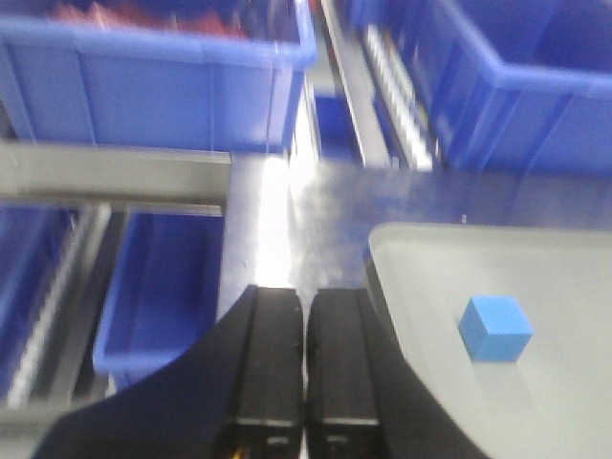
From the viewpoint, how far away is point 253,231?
0.452 metres

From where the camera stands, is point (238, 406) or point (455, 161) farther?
point (455, 161)

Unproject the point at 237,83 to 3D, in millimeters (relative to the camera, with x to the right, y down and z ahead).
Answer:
(-63, -134, 511)

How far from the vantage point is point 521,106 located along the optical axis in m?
0.553

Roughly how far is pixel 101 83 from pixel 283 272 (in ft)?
0.927

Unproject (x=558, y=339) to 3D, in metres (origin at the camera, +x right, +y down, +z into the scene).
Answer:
(0.210, 0.105, 0.382)

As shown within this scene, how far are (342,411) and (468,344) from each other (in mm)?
316

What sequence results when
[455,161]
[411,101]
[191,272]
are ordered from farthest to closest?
[191,272], [411,101], [455,161]

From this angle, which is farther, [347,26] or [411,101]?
[347,26]

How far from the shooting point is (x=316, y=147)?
0.647 meters

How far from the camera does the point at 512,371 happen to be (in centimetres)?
35.1

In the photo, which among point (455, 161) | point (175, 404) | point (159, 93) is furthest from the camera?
point (455, 161)

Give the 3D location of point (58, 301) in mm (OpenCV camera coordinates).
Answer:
(-511, 202, 1030)

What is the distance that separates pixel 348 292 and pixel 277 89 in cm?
43.4

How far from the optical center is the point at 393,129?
29.14 inches

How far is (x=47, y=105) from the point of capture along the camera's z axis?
51.8 cm

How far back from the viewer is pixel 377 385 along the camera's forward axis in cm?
8.2

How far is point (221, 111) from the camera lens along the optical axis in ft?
1.755

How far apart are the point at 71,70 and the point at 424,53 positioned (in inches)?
20.36

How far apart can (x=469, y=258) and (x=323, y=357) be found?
39.1cm

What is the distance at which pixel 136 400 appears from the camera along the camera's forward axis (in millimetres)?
69

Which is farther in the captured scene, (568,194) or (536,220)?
(568,194)

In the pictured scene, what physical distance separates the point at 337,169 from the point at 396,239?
0.136 m
